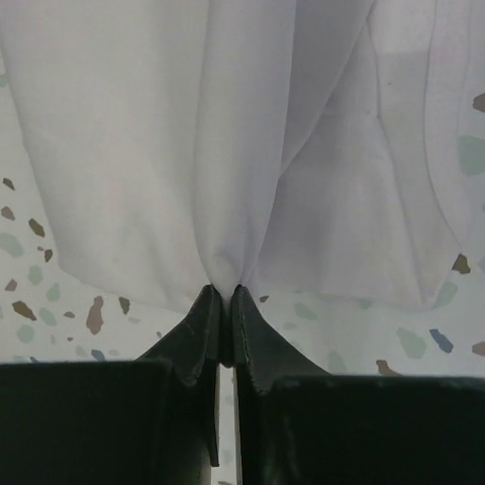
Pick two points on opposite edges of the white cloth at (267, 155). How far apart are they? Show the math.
True size: about 22.8 cm
Opposite edges: (29, 155), (456, 155)
Size in the image = 456 - 29 = 427 px
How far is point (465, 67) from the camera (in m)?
0.167
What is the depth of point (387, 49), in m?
0.172
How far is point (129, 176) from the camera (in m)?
0.222
